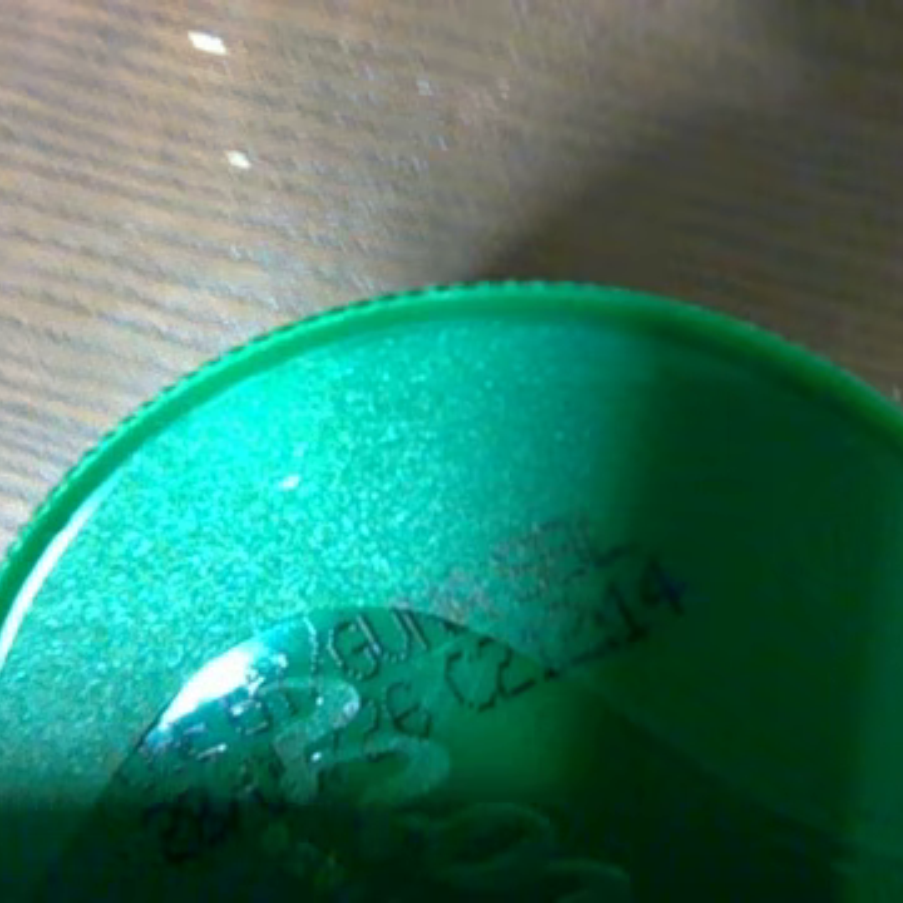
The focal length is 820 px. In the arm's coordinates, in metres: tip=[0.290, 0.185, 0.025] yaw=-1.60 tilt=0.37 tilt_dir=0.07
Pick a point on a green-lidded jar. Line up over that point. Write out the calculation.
Green-lidded jar: at (517, 605)
Going straight down, the gripper lands at: (499, 746)
Error right in the picture ≈ 0.002 m
Error up in the picture ≈ 0.023 m
Picture right, in the arm's axes = (cos(yaw), sin(yaw)) = (cos(-1.60), sin(-1.60)) = (-0.029, -1.000)
Picture up, in the arm's axes = (-sin(yaw), cos(yaw)) = (1.000, -0.029)
Move = error right × picture right + error up × picture up = 0.002 × (-0.029, -1.000) + 0.023 × (1.000, -0.029) = (0.023, -0.003) m
New position = tip + move = (0.290, 0.185) + (0.023, -0.003) = (0.313, 0.182) m
Length of the move = √(0.023² + (-0.003)²) = 0.023 m
Already lined up (within 0.02 m)? 0.023 ≥ 0.02, so no
